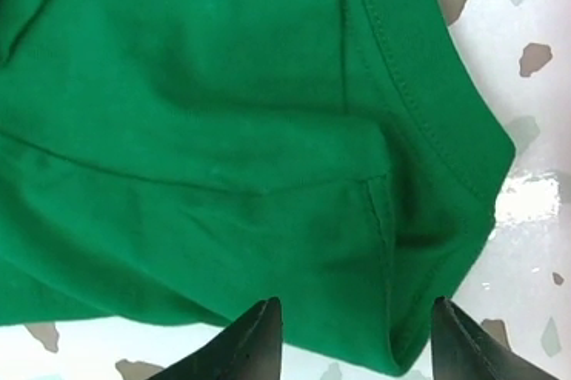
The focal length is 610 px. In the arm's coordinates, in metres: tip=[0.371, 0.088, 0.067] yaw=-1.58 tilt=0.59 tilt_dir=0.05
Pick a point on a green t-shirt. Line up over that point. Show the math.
Green t-shirt: at (160, 94)
Spot straight below the gripper: (360, 268)
Offset right in the image ≈ -0.058 m
Offset up in the image ≈ 0.051 m
Image right, in the arm's axes = (cos(yaw), sin(yaw)) = (cos(-1.58), sin(-1.58)) = (-0.009, -1.000)
Image up, in the arm's axes = (-sin(yaw), cos(yaw)) = (1.000, -0.009)
Move = offset right × image right + offset up × image up = -0.058 × (-0.009, -1.000) + 0.051 × (1.000, -0.009) = (0.052, 0.058) m
Goal = tip + move = (0.371, 0.088) + (0.052, 0.058) = (0.423, 0.146) m
Length of the move = √(0.052² + 0.058²) = 0.078 m
Already lined up (within 0.02 m)? 0.078 ≥ 0.02, so no
